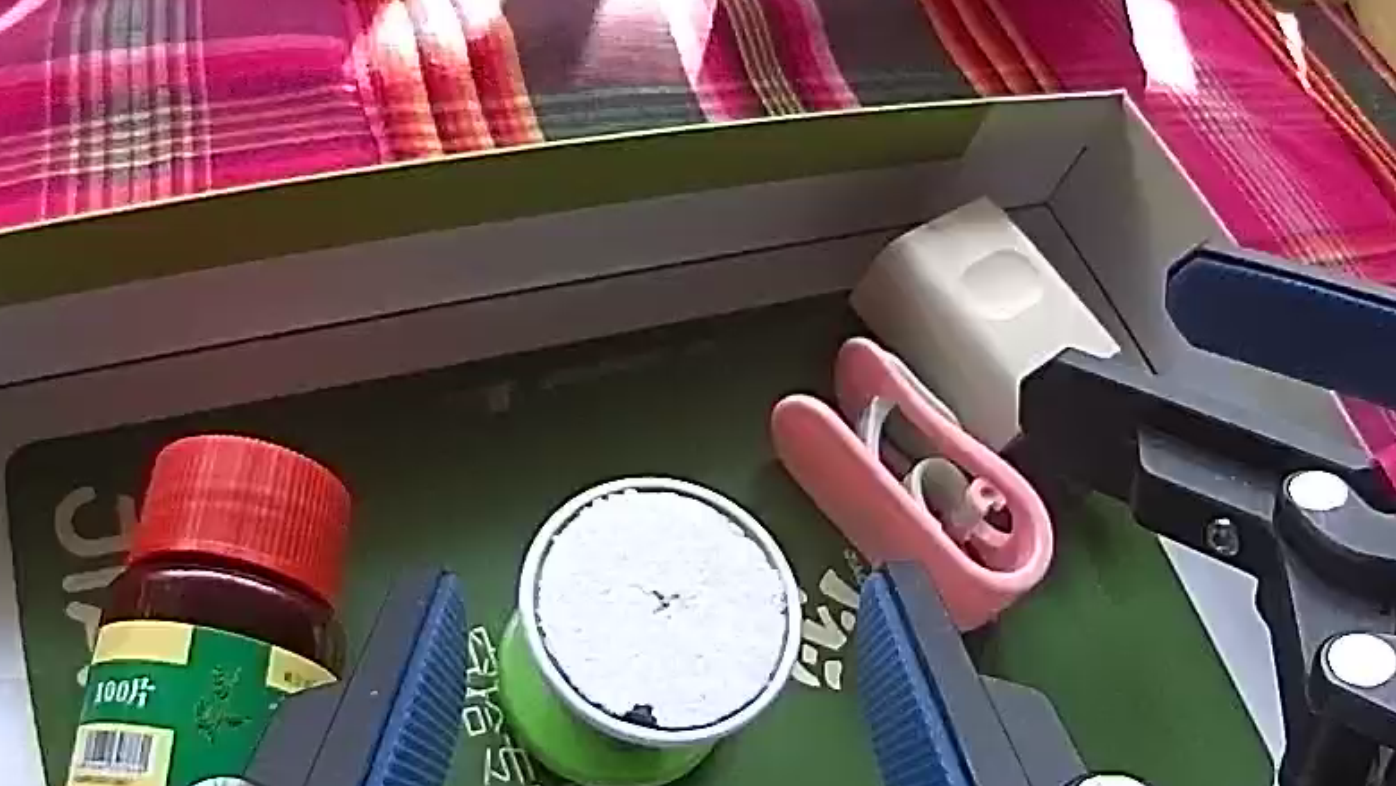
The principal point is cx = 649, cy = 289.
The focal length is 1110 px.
xyz of the pink clip relative to the camera, in millimeters, axes x right, y up, z backward.
(41, -28, -167)

Give three numbers, x, y, z, in millimeters: the position of the white lid relative to the camera, with axes x right, y up, z backward.
(1, -36, -125)

What is the position of the white plug adapter expressed in the camera frame? Axes: x right, y up, z backward. Answer in millimeters.
(54, 0, -181)

